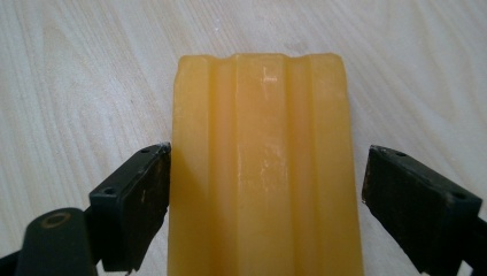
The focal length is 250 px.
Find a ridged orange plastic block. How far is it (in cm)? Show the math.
Pixel: (261, 173)
Edges: (171, 165), (353, 165)
Span in the image = 353 - 171 = 182 px
True span: about 6.4 cm
Depth = focal length * true span / span in the image = 250 * 6.4 / 182 = 8.8 cm
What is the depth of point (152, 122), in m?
0.131
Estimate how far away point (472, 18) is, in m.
0.140
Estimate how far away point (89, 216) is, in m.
0.061
